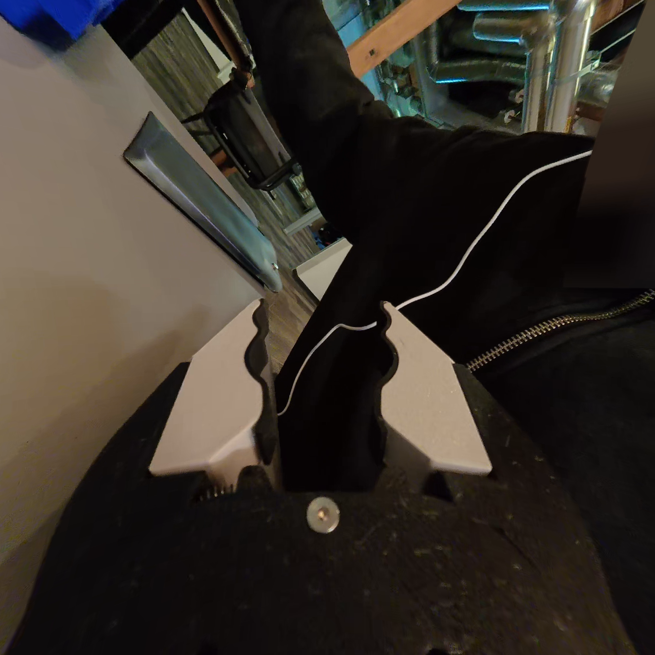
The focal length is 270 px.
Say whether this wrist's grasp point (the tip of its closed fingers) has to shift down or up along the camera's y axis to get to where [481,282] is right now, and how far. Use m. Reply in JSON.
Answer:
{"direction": "up", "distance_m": 0.021}

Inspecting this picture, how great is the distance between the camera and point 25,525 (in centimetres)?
8.7

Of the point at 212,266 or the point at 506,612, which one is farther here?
the point at 212,266

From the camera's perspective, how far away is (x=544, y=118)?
2193 mm

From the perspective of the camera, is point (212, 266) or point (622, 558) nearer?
point (622, 558)

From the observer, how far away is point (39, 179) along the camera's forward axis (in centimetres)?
14.6

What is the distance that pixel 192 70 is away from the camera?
3.469 m

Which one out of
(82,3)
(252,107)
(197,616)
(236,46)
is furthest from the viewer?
(252,107)

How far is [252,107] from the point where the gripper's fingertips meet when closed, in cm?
189.9

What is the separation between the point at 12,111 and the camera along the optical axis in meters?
0.151

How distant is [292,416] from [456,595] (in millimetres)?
213

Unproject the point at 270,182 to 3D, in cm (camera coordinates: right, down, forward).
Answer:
(-36.1, -91.0, 172.6)

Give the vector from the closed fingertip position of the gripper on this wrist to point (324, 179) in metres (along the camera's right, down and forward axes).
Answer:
(-0.003, -0.185, 0.218)

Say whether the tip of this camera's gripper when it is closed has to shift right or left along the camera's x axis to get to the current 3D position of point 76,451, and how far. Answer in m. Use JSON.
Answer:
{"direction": "left", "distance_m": 0.097}

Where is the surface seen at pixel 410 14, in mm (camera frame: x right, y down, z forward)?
(595, -2231, 1961)

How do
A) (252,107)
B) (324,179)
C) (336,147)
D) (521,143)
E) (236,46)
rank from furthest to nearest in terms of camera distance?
(252,107)
(236,46)
(324,179)
(336,147)
(521,143)

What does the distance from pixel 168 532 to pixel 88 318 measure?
0.430 ft

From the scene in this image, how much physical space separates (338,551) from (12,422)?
12.1 cm

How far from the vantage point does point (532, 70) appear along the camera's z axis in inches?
77.69

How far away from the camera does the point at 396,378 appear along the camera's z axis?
0.085 m

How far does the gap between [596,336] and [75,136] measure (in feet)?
1.215

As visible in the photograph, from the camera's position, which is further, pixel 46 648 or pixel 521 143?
pixel 521 143

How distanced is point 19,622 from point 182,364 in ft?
0.269

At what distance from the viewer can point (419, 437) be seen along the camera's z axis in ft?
0.222

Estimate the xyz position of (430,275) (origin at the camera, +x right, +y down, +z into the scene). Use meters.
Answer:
(0.091, -0.046, 0.242)

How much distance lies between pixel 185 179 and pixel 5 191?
0.170m

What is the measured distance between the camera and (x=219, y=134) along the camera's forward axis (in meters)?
1.615
